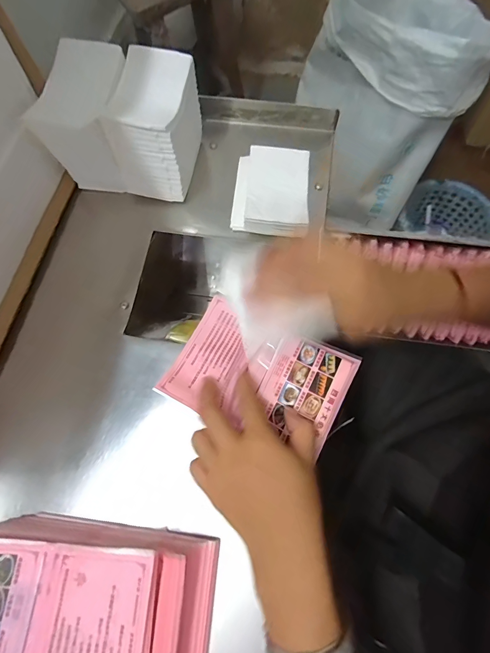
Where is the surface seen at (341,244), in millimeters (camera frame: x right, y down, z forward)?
(118, -101, 400)

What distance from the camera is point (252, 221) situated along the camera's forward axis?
0.334 meters

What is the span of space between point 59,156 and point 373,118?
2.073ft

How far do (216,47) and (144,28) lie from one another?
376 millimetres

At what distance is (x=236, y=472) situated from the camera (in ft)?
0.820

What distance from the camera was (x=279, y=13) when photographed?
125.0 centimetres

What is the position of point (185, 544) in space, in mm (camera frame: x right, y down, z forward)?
(-47, 172, 259)

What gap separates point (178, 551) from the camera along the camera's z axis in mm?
247

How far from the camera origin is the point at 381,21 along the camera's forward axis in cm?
57.8

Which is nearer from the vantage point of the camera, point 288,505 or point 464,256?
point 288,505

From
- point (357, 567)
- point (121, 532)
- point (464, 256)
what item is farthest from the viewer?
point (464, 256)

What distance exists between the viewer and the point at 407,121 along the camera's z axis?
66.3cm

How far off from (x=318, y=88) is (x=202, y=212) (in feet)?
2.362

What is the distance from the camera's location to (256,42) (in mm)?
1323

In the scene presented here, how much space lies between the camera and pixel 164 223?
0.374m

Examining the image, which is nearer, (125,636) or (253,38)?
(125,636)

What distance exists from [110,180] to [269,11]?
139.7 cm

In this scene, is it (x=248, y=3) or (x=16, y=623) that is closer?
(x=16, y=623)

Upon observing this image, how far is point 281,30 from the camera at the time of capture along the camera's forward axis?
4.271ft

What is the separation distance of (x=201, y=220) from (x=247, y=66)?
140.6 centimetres

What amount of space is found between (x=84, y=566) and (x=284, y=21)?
5.688 ft

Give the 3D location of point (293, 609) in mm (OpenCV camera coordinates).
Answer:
(32, 185, 214)

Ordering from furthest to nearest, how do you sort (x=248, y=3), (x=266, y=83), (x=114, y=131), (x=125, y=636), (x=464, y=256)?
(x=266, y=83)
(x=248, y=3)
(x=464, y=256)
(x=114, y=131)
(x=125, y=636)
